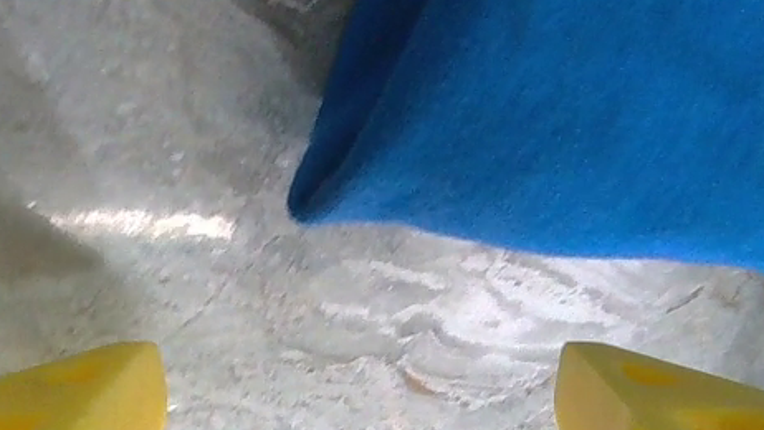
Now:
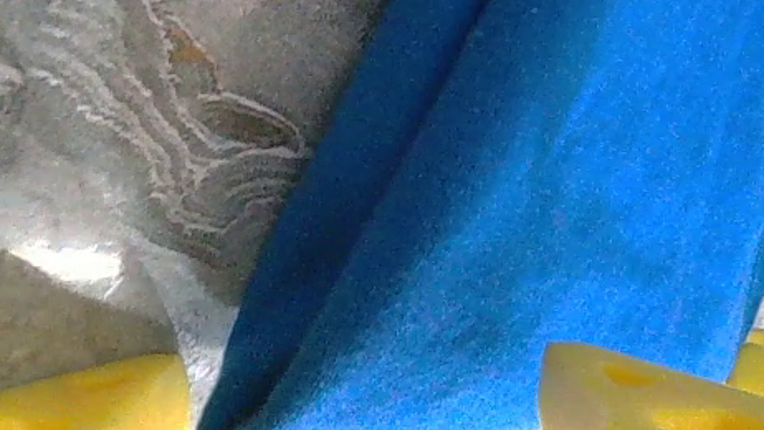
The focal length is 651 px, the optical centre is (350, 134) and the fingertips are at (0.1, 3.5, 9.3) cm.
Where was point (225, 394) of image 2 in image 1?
[308, 168]
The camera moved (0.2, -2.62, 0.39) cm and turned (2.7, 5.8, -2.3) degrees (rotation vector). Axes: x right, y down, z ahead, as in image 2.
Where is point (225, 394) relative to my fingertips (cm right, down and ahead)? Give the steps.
Same point in image 1: (308, 168)
Lens distortion: small
Corrected for the turn = (308, 168) rotated by (-2.7, -5.8, 2.3) degrees = (239, 196)
Shift in y = 196 - 394 = -198 px
Pixels from centre = 196 - 134 = 62 px
Depth = (focal length * move down - pixels from centre * move ahead) / shift = (651 * (-2.62) - 62 * 0.39) / (-198) = (-1705.62 - 24.18) / (-198) = -1729.8 / (-198) = 8.7 cm
Right of the camera = (x - centre x) * depth / focal length = (225 - 350) * 8.7 / 651 = -1.7 cm
Down from the camera = (y - centre y) * depth / focal length = (394 - 134) * 8.7 / 651 = 3.5 cm
Offset = (right, down, depth) - fingertips = (-1.7, 3.5, 8.7) - (0.1, 3.5, 9.3) = (-1.8, 0.0, -0.6) cm
Between the fingers? yes
